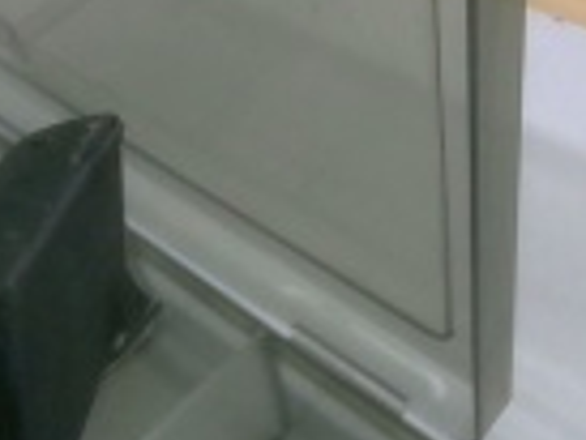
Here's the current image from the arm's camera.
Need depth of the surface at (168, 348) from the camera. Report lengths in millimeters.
Depth: 255 mm.
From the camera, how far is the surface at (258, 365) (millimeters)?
It's roughly 208 mm from the lens.
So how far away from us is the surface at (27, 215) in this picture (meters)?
0.080 m, roughly.
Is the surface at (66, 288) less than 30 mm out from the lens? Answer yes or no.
No.
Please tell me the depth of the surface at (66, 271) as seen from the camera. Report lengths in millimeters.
Depth: 83 mm.
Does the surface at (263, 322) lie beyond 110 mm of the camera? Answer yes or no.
Yes.
